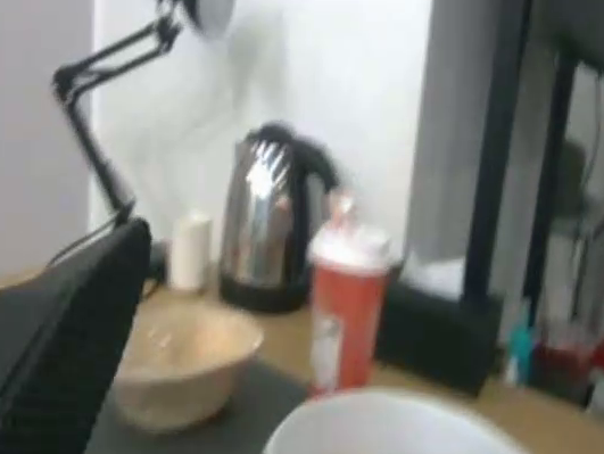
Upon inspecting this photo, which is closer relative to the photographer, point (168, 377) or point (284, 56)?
point (168, 377)

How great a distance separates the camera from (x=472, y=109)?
99.5 centimetres

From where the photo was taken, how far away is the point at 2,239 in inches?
51.86

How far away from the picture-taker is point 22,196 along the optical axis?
4.337 feet

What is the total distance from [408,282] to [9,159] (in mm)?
952

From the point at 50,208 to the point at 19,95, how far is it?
20.9 cm

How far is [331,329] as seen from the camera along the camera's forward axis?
57.0 centimetres

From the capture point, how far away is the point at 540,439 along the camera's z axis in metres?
0.711

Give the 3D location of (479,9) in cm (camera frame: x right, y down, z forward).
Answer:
(31.2, -28.5, 95.5)

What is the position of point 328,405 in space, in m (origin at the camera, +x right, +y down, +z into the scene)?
(0.025, 0.123, 0.506)

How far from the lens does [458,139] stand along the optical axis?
0.989 m

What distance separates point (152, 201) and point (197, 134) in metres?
0.188

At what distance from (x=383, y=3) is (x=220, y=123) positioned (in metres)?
0.403

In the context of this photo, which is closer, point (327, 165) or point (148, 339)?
point (148, 339)

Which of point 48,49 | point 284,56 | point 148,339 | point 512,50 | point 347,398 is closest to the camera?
point 347,398

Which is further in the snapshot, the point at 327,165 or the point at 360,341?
the point at 327,165

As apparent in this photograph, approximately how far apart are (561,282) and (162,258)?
136.0 centimetres

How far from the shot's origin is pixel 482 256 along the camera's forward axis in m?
0.947

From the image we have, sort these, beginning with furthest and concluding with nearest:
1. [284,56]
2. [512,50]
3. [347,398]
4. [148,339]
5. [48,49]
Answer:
[48,49] > [284,56] > [512,50] > [148,339] > [347,398]

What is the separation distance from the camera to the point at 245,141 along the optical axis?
3.133 feet

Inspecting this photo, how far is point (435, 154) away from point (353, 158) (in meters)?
0.142

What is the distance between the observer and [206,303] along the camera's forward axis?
0.962 metres

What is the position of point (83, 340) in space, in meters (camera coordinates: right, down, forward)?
(-0.036, 0.014, 0.093)
